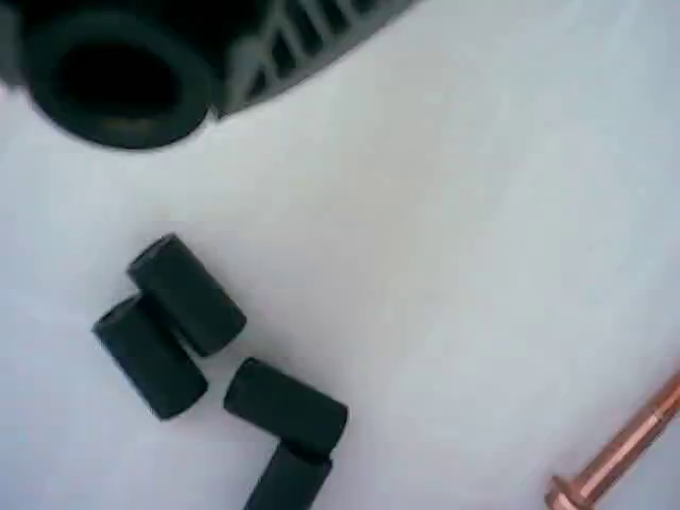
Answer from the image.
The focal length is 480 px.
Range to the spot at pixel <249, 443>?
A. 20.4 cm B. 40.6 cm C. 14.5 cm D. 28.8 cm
D
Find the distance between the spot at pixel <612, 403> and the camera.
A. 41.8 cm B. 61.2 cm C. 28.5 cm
C
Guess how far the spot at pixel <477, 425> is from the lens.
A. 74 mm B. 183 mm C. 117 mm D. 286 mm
D
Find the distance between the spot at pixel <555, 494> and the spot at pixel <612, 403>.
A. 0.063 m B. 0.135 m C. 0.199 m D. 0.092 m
A
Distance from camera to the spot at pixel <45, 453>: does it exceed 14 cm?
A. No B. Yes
B
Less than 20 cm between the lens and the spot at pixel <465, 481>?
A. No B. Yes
A
